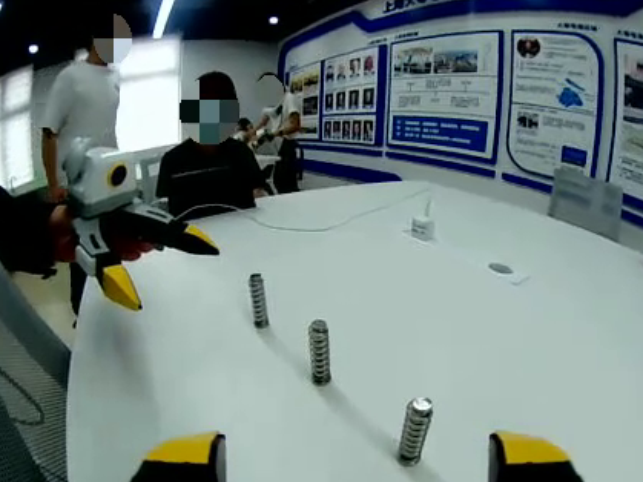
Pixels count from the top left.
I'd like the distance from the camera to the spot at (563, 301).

35.8 centimeters

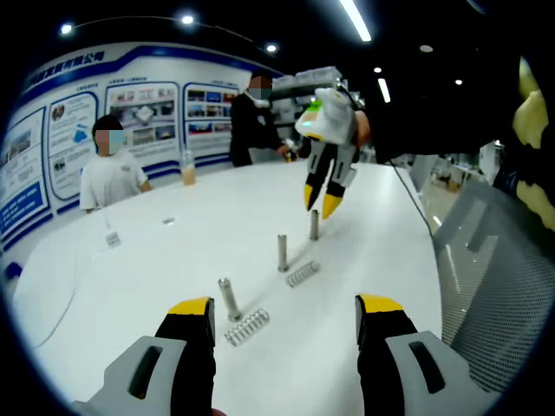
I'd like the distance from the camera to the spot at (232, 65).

207.5 centimeters

